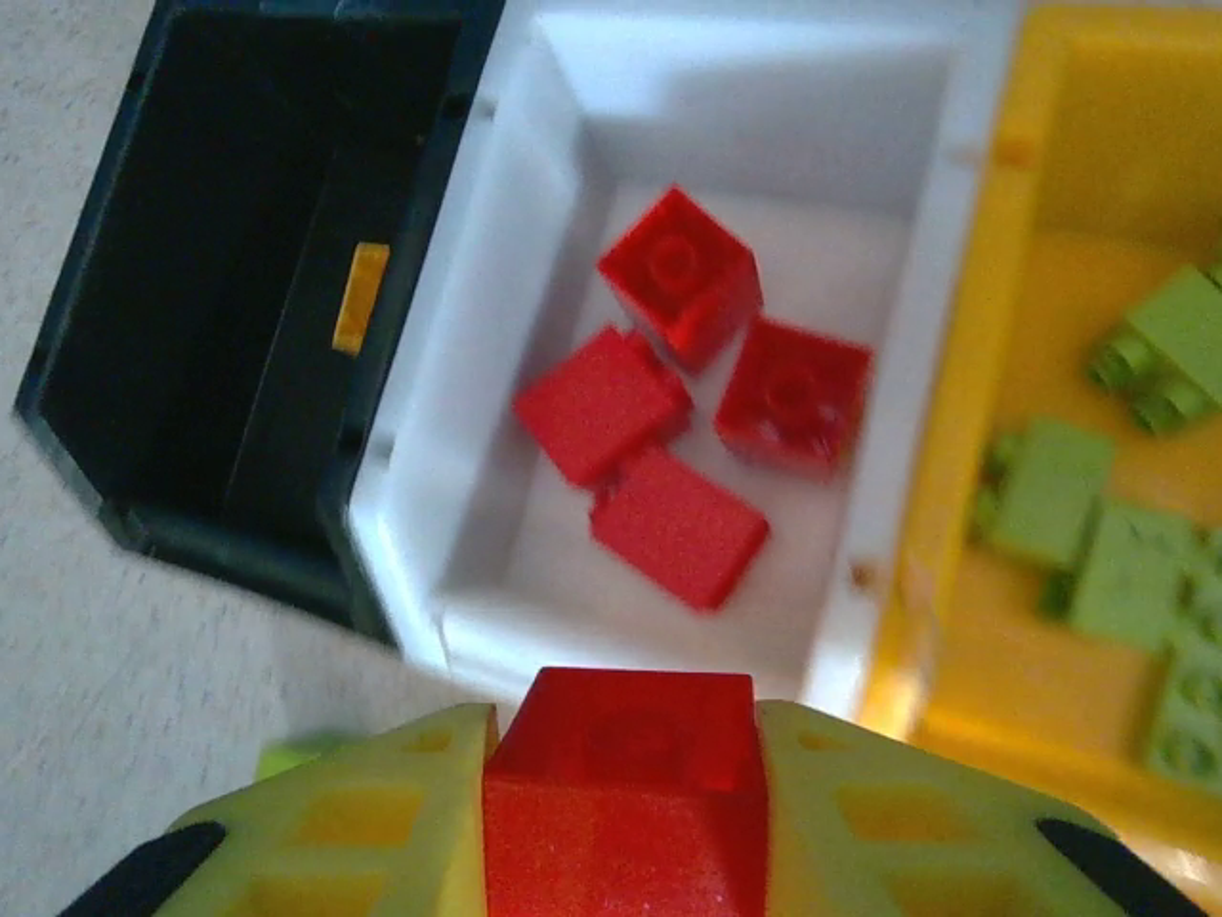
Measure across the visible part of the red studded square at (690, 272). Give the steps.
Actual size ≈ 3.3 cm
Edges: (641, 322), (731, 233)
Size in pixels = √((731 - 641)² + (322 - 233)²) = 127 px
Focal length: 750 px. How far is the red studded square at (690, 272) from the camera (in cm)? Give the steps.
Depth = focal length × actual size / size in pixels = 750 × 3.3 / 127 = 19.5 cm
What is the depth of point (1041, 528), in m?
0.17
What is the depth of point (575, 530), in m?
0.24
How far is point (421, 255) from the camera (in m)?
0.18
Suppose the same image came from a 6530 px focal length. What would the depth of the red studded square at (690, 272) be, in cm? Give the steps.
Depth = focal length × actual size / size in pixels = 6530 × 3.3 / 127 = 169.7 cm
